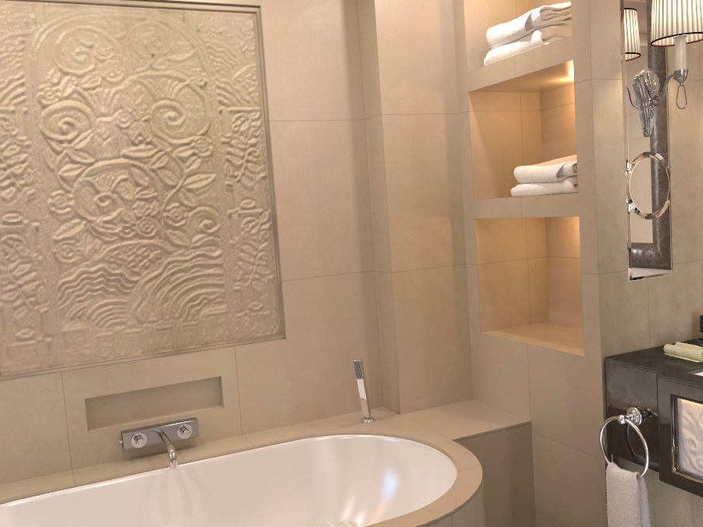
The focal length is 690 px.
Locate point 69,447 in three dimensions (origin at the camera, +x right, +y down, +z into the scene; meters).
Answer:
(-1.02, 0.67, 2.49)

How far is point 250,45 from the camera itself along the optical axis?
274cm

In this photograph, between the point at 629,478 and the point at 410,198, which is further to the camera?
the point at 410,198

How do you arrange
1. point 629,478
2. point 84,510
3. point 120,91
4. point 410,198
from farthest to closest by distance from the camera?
point 410,198, point 120,91, point 84,510, point 629,478

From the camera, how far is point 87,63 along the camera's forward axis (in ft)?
8.15

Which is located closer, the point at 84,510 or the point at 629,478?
the point at 629,478

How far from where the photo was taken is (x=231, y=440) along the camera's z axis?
8.88ft

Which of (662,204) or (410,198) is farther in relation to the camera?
(410,198)

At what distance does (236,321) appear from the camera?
2.76 m

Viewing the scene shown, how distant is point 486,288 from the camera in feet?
9.73

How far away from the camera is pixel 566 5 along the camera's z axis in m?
2.54

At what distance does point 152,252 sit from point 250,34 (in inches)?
37.0

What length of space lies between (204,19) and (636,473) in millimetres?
2205

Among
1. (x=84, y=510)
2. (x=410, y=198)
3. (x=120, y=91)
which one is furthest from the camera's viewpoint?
(x=410, y=198)

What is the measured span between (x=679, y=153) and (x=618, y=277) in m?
0.51

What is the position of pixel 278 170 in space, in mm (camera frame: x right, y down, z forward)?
(-292, -374, 2780)

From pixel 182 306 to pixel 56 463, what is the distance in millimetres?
712

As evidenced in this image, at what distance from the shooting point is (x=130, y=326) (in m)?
2.59

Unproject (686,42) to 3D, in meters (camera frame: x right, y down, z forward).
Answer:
(1.10, -0.73, 2.30)

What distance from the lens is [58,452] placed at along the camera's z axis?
2471 millimetres

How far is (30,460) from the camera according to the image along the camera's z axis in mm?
2433

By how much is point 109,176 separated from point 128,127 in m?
0.20

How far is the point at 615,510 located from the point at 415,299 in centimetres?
110
